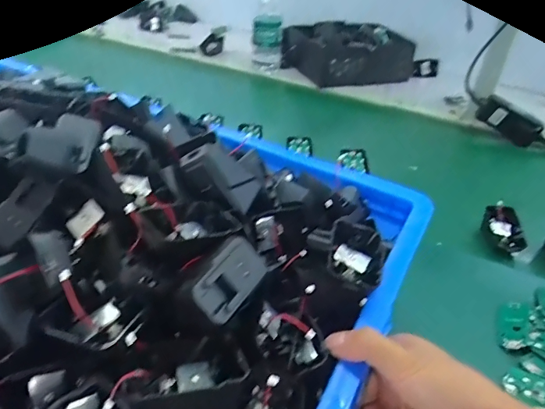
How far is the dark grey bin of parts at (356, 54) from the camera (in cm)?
107.3
